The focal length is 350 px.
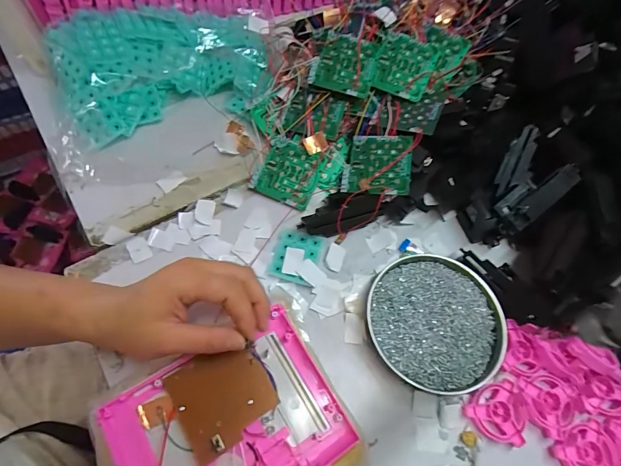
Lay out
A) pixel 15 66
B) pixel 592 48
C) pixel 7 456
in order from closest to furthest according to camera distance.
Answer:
pixel 7 456
pixel 592 48
pixel 15 66

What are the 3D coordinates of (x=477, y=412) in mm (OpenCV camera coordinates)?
(155, 166, 327)

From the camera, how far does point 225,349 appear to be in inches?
10.51

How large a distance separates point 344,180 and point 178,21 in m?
0.302

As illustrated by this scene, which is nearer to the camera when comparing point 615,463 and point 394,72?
point 615,463

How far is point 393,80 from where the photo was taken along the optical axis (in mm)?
426

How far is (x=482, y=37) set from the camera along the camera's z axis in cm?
42.7

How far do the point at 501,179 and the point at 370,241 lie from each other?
0.173 metres

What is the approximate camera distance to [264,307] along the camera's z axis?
11.29 inches

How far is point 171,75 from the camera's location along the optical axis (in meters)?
0.447

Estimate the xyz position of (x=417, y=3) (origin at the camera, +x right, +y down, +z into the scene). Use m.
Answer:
(0.135, -0.291, 0.446)

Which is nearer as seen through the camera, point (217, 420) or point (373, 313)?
point (217, 420)

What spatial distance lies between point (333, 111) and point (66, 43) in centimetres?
32.0

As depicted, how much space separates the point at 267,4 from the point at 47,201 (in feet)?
3.176

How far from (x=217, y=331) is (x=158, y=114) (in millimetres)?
316

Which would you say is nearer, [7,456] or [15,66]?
[7,456]

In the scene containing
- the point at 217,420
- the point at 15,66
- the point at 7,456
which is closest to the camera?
the point at 217,420

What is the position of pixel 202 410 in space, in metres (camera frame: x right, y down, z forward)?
(-0.086, 0.142, 0.283)

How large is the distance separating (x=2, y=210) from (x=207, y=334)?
1200 millimetres

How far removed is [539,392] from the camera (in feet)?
1.102

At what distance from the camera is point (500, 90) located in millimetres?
414

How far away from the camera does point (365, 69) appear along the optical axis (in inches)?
16.55

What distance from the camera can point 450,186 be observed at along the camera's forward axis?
392mm
